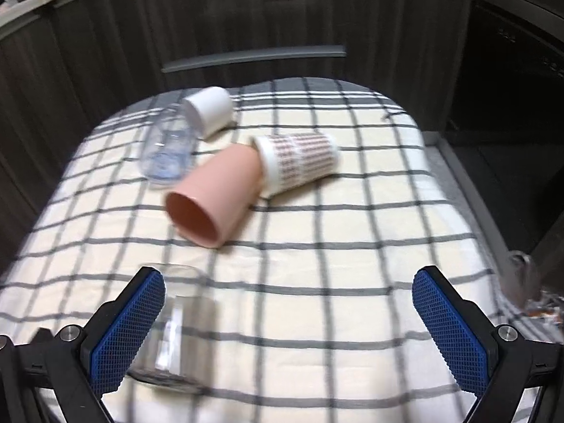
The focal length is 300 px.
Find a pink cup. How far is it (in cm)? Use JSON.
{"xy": [206, 205], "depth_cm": 25.9}
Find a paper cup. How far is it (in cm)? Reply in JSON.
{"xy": [293, 159], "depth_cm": 31.7}
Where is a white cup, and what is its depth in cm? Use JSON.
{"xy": [209, 109], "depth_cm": 40.9}
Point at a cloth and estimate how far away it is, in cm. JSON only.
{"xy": [333, 381], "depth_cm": 19.9}
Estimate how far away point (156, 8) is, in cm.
71.6
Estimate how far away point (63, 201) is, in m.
0.360
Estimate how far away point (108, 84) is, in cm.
87.0
